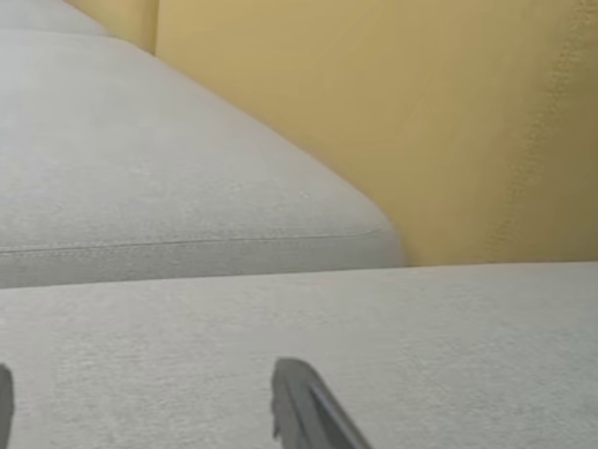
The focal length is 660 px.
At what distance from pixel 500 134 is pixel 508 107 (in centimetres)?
2.5

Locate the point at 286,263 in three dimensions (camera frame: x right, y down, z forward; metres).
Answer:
(-0.013, 0.037, 0.636)

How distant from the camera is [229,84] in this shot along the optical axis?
1204mm

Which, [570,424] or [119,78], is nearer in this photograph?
[570,424]

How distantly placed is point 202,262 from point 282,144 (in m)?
0.318

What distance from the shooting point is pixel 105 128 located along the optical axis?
0.738 metres

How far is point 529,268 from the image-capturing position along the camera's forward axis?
557mm

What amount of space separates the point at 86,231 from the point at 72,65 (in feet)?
1.964

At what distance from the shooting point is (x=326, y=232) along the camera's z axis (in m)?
0.668

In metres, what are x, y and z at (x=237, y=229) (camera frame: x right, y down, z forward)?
(-0.057, 0.005, 0.621)

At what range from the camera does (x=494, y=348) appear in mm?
393

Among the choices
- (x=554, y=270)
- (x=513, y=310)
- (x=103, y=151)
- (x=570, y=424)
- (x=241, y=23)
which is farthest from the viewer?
(x=241, y=23)

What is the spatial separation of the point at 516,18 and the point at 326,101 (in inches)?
11.68

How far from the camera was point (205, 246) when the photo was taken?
59.8 centimetres

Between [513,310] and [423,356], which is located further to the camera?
[513,310]

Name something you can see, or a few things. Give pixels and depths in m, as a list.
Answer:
- yellow sofa backrest (459, 41): 0.732 m

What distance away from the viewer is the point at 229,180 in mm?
682

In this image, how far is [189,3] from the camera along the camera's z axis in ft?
4.512
